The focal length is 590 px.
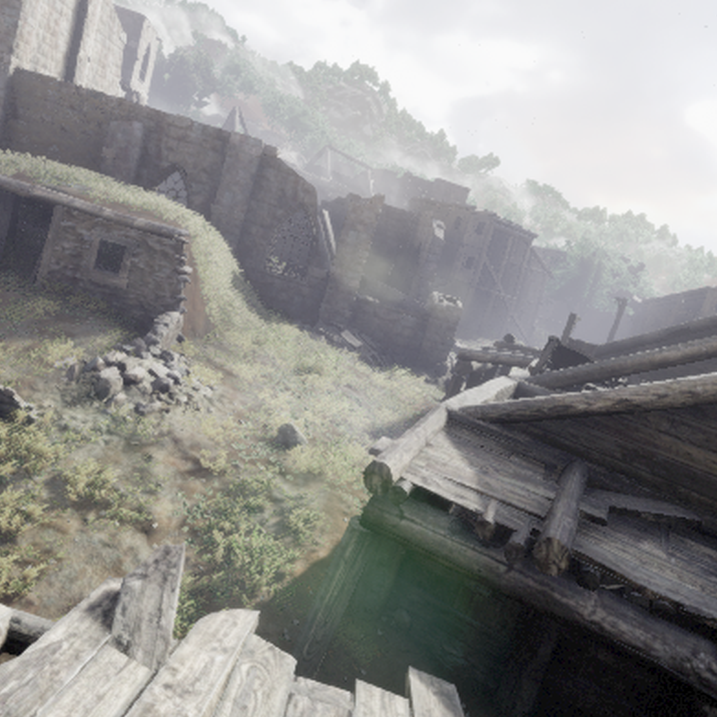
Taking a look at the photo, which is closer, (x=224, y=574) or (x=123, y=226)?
(x=224, y=574)

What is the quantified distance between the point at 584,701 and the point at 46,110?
84.9 ft

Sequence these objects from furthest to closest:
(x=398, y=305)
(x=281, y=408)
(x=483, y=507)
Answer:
(x=398, y=305), (x=281, y=408), (x=483, y=507)

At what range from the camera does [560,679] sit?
8633mm

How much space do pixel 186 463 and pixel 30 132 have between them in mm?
18412

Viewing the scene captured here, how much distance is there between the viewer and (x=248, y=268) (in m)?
25.0

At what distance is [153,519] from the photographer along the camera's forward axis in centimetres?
1055

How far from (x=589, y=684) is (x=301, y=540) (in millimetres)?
5119

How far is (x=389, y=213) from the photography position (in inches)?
1711

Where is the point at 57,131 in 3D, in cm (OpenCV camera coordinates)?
(-1197, -910, 2328)

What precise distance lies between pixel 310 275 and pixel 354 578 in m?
18.7

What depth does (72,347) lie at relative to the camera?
47.5ft

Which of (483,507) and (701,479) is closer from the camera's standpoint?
(483,507)

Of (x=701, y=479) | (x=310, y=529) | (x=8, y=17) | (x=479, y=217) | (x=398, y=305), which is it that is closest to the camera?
(x=701, y=479)

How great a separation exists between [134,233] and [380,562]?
1163 centimetres

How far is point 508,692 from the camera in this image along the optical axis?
869 centimetres

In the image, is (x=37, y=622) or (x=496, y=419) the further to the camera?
(x=496, y=419)

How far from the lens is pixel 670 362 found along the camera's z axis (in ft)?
39.3

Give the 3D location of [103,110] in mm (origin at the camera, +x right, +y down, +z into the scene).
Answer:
(-10124, -9889, 23186)

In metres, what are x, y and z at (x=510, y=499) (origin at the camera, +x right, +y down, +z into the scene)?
(1.95, 1.79, 7.51)

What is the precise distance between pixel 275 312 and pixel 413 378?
21.1 ft

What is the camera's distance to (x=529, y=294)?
173 feet

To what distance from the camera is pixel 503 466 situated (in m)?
8.23
